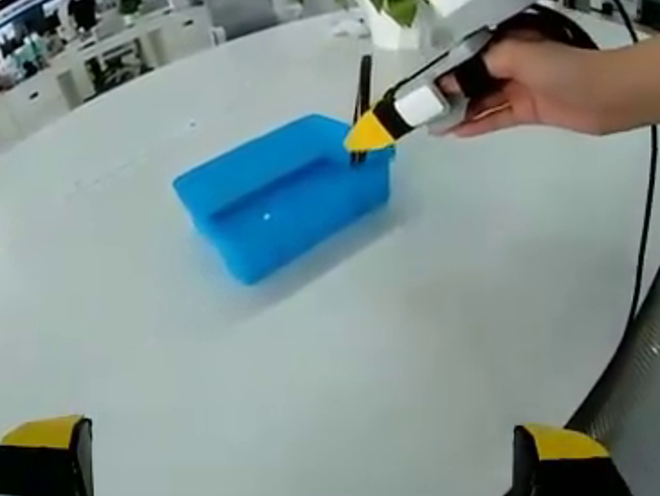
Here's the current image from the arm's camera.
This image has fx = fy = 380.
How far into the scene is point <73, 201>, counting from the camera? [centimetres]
About 44.7 centimetres from the camera.
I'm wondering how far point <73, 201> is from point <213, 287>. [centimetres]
Estimated: 32.2 centimetres.
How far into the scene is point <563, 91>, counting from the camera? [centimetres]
Close to 17.6 centimetres.
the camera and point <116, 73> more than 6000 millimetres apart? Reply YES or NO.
NO
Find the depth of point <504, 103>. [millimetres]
Approximately 239 millimetres.
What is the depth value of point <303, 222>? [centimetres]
Somewhere near 29.3 centimetres.
